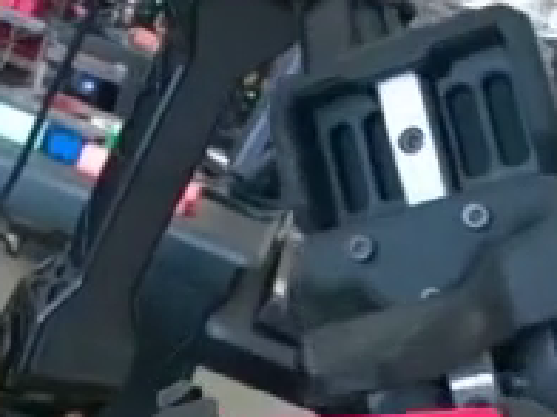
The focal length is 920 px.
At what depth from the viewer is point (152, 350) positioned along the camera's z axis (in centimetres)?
95.7

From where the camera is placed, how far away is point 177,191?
52.1 centimetres

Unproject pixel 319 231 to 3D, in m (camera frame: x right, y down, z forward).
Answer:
(0.009, 0.005, 0.210)

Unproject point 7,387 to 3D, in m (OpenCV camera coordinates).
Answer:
(-0.164, 0.108, 0.549)

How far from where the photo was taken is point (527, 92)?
0.20 meters

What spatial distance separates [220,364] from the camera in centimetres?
94.3

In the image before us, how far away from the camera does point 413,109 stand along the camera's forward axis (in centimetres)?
20.1

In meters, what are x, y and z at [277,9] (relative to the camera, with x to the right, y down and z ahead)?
(-0.001, -0.101, 0.481)

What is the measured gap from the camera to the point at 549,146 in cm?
19.3

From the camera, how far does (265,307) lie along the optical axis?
3.237 feet

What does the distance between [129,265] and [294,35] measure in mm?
161

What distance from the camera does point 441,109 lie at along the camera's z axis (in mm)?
203

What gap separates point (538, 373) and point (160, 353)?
2.633 ft

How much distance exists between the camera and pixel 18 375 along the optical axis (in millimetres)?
538
